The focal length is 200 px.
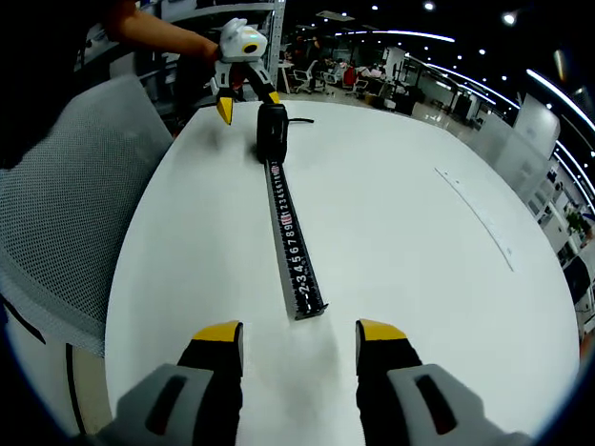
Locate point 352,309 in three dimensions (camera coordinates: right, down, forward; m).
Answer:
(0.048, 0.076, 0.163)

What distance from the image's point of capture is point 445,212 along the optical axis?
27.5cm

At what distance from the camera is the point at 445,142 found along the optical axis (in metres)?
0.590

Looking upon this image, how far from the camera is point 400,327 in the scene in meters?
0.151

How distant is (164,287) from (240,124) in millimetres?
396

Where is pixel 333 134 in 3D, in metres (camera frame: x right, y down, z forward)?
(0.078, -0.196, 0.413)

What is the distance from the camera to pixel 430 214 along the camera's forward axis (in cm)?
26.4

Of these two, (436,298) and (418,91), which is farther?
(418,91)

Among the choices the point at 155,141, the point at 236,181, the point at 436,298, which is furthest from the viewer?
the point at 155,141

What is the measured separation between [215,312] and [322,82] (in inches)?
194.15

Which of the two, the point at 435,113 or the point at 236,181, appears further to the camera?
the point at 435,113

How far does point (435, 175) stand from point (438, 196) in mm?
89

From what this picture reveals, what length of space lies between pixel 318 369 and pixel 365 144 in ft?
1.379

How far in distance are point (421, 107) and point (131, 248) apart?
19.724ft

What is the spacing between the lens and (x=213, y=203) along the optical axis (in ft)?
0.775

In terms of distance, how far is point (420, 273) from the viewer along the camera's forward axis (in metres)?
0.192

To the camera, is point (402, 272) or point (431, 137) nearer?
point (402, 272)

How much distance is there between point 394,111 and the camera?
3721mm

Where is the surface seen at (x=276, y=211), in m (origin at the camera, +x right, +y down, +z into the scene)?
(-0.024, -0.013, 0.225)

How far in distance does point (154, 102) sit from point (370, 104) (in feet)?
13.859

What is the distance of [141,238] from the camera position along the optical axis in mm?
188

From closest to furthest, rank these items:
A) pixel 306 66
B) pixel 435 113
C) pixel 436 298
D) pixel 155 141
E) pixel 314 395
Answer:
pixel 314 395, pixel 436 298, pixel 155 141, pixel 306 66, pixel 435 113

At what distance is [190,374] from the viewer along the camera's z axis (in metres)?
0.051
